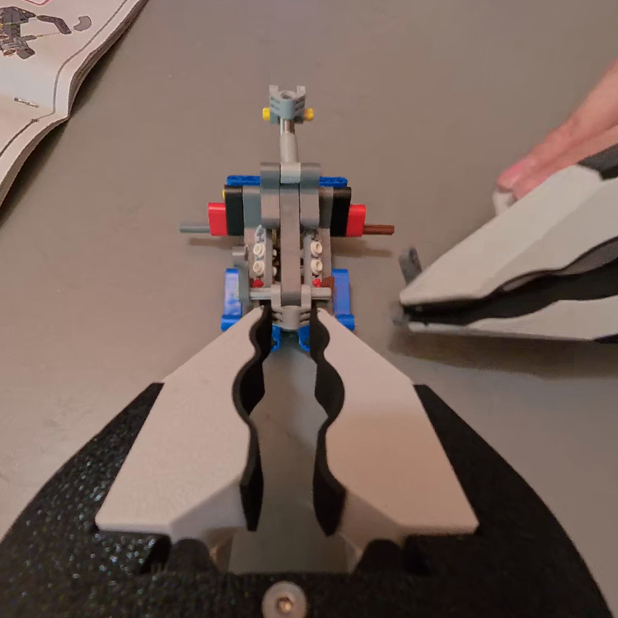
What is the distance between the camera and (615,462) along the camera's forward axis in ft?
0.593

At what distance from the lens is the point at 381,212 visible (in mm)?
222

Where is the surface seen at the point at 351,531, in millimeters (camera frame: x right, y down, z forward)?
(8, 43, 67)

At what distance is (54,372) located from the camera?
148 mm

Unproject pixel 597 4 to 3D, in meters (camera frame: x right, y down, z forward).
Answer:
(0.246, -0.257, 0.370)

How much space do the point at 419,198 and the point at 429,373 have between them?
0.355 ft

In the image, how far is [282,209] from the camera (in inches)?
6.19

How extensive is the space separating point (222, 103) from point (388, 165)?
0.106 metres

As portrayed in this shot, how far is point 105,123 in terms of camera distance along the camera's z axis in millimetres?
211

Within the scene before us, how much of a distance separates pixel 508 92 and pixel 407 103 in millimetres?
82

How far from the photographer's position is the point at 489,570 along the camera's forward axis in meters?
0.055

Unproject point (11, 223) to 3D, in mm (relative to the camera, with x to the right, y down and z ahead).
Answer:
(-143, -40, 174)

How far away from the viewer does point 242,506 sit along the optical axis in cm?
6.6

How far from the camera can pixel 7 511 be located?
122 millimetres

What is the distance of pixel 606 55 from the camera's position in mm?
338

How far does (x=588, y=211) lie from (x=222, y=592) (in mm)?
132

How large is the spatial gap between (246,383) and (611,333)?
132 mm
